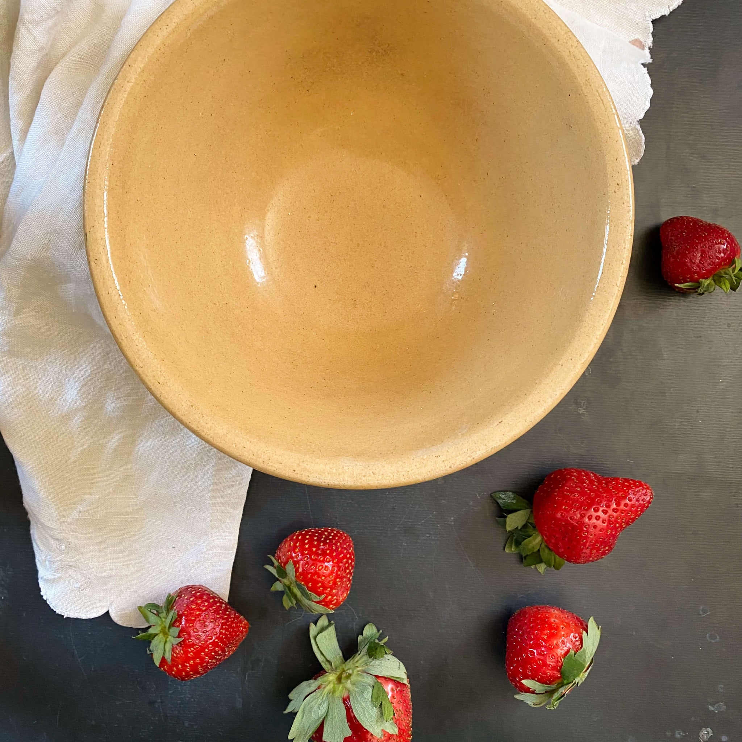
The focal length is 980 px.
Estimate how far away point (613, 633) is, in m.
0.370
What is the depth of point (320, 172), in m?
0.364
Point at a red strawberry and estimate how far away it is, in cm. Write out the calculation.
Pixel: (572, 516)
Edges: (510, 536), (652, 494)
Apparent size = √((652 - 510)² + (536 - 494)²) = 148 px
Physical size ≈ 5.3 cm
Distance from the camera = focal length × physical size / apparent size = 980 × 5.3 / 148 = 35.1 cm
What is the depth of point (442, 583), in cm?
36.8
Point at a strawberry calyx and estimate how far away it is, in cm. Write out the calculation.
Pixel: (568, 673)
Edges: (533, 706), (600, 629)
Apparent size = √((600 - 533)² + (706 - 629)²) = 102 px
Physical size ≈ 3.6 cm
Distance from the camera = focal length × physical size / apparent size = 980 × 3.6 / 102 = 34.6 cm
